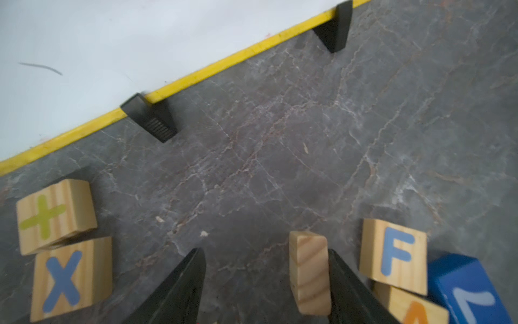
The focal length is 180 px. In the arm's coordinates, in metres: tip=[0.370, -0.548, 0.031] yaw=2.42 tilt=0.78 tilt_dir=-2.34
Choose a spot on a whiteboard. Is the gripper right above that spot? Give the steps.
Whiteboard: at (85, 53)
Going straight down, the gripper lands at: (260, 254)
Offset right in the picture ≈ -0.082 m
Offset up in the picture ≈ 0.087 m
Picture right, in the arm's axes = (cos(yaw), sin(yaw)) = (cos(2.42), sin(2.42)) = (-0.751, 0.661)
Picture up, in the arm's axes = (-sin(yaw), cos(yaw)) = (-0.661, -0.751)
Move = offset right · picture right + offset up · picture up = -0.082 · (-0.751, 0.661) + 0.087 · (-0.661, -0.751) = (0.004, -0.120) m
New position = tip + move = (0.370, -0.548) + (0.004, -0.120) = (0.374, -0.668) m
Distance to move = √(0.004² + (-0.120)²) = 0.120 m
Lined up (within 0.02 m)? 0.120 ≥ 0.02, so no
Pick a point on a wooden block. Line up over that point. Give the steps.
Wooden block: at (72, 269)
Going straight down, the gripper lands at: (260, 254)
Offset right in the picture ≈ -0.099 m
Offset up in the picture ≈ -0.004 m
Picture right, in the arm's axes = (cos(yaw), sin(yaw)) = (cos(2.42), sin(2.42)) = (-0.751, 0.661)
Picture up, in the arm's axes = (-sin(yaw), cos(yaw)) = (-0.661, -0.751)
Move = offset right · picture right + offset up · picture up = -0.099 · (-0.751, 0.661) + (-0.004) · (-0.661, -0.751) = (0.077, -0.062) m
New position = tip + move = (0.370, -0.548) + (0.077, -0.062) = (0.447, -0.610) m
Distance to move = √(0.077² + (-0.062)²) = 0.099 m
Lined up to begin with (within 0.02 m)? 0.099 ≥ 0.02, so no
